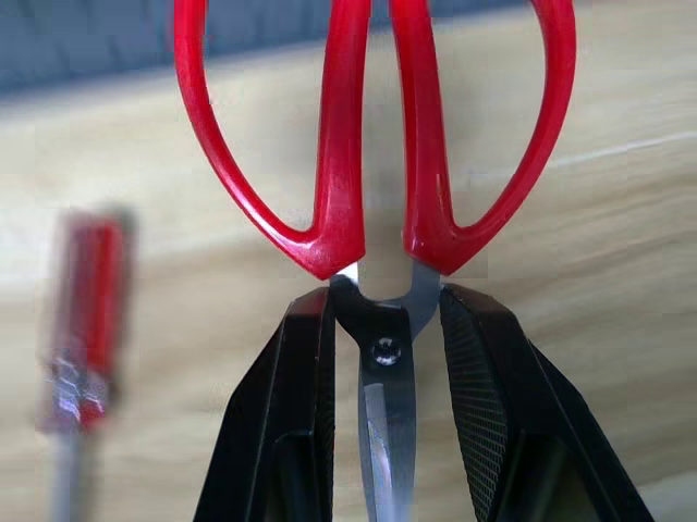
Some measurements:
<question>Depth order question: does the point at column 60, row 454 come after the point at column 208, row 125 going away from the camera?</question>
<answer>Yes.</answer>
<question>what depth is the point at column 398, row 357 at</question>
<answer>Around 0.094m.</answer>
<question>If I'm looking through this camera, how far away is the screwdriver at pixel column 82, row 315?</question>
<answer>About 0.174m.</answer>
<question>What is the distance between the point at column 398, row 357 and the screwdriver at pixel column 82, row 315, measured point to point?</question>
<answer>0.144m or so.</answer>
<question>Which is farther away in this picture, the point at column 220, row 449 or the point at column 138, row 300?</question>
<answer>The point at column 138, row 300 is more distant.</answer>
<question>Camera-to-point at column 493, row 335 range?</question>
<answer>0.072m, roughly.</answer>
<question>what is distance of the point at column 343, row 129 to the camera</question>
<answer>The point at column 343, row 129 sits about 0.086m away.</answer>
